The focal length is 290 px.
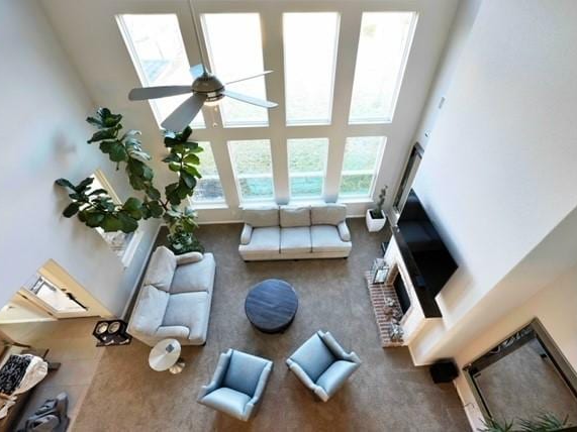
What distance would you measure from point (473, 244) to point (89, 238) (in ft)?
16.7

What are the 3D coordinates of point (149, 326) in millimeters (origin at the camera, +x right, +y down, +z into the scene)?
(-1983, 1577, 4115)

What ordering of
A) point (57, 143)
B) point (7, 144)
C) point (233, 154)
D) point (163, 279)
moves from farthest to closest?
point (233, 154) → point (163, 279) → point (57, 143) → point (7, 144)

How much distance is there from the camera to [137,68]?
14.2ft

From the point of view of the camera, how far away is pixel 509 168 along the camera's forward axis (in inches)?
92.4

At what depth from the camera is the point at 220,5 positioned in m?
3.70

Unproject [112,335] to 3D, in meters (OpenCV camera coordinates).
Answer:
(-2.83, 1.93, 4.67)

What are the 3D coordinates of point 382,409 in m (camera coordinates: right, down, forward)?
(1.28, 2.64, 3.86)

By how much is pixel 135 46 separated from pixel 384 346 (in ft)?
19.2

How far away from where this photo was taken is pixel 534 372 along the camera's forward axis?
2.77 meters

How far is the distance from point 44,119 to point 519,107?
516 centimetres

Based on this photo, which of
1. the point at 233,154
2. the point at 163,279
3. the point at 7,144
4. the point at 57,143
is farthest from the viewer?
the point at 233,154

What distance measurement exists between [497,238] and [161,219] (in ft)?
20.2

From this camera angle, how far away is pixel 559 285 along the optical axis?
2.49 m

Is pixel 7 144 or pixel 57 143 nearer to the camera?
pixel 7 144

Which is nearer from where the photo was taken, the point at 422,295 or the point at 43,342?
the point at 422,295

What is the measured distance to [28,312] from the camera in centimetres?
501

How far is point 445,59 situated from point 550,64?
2493mm

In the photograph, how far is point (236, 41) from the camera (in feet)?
13.5

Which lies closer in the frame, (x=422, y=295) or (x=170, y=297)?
(x=422, y=295)

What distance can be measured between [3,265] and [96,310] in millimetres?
1985

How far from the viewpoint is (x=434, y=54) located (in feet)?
13.6

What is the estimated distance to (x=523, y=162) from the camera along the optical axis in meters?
2.20
